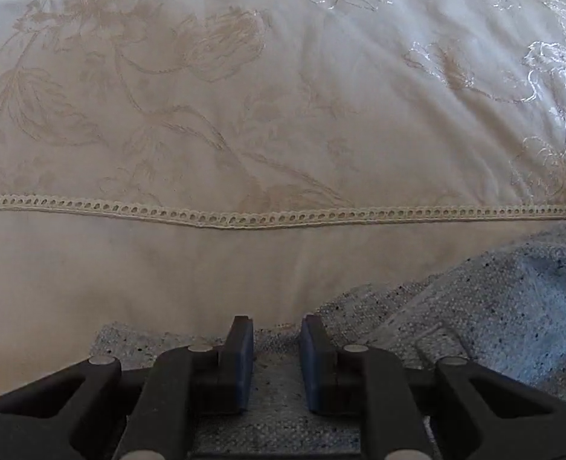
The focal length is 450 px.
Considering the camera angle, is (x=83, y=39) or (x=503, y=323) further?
(x=83, y=39)

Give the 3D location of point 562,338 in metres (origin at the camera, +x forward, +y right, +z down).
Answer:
(0.132, 0.097, 0.038)

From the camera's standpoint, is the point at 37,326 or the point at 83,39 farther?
the point at 83,39

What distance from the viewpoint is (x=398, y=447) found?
0.06 m

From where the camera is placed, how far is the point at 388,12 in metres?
0.26

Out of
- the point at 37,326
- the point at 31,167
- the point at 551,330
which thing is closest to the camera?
the point at 551,330

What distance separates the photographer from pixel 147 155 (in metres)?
0.20

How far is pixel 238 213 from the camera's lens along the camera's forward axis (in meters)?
0.19

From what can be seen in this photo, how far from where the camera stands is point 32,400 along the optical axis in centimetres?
7.5

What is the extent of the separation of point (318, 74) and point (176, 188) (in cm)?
9.9

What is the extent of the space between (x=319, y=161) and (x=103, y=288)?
0.11m

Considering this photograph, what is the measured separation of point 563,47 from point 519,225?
0.18 metres

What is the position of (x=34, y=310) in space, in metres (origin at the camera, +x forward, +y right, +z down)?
(0.163, -0.102, 0.033)

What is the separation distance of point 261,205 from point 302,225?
0.065 feet

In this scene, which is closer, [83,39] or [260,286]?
[260,286]

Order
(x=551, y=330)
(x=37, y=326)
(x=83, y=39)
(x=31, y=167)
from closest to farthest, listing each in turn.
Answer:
(x=551, y=330)
(x=37, y=326)
(x=31, y=167)
(x=83, y=39)

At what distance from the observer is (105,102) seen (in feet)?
0.70

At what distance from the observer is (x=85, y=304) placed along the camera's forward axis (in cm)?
16.7

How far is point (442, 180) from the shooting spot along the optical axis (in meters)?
0.20

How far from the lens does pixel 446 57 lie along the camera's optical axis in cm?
24.6

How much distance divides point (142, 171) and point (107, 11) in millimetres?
130

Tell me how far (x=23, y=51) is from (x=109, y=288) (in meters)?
0.17

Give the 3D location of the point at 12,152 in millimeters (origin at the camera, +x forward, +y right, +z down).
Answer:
(196, -136, -39)
